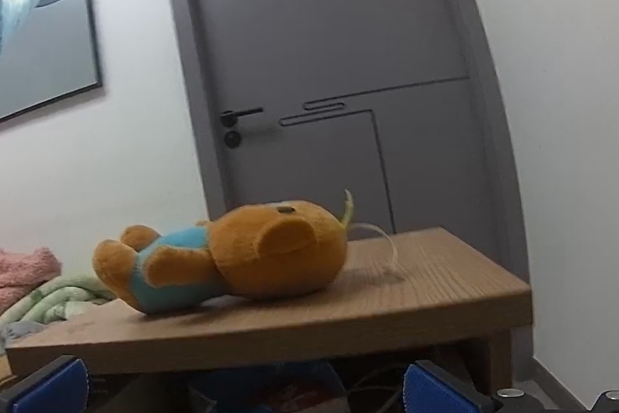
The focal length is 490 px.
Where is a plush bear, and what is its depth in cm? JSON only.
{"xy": [287, 247], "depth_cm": 33.5}
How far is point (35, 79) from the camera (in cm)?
147.1
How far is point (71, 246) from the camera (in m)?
1.55
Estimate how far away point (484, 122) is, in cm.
128.4
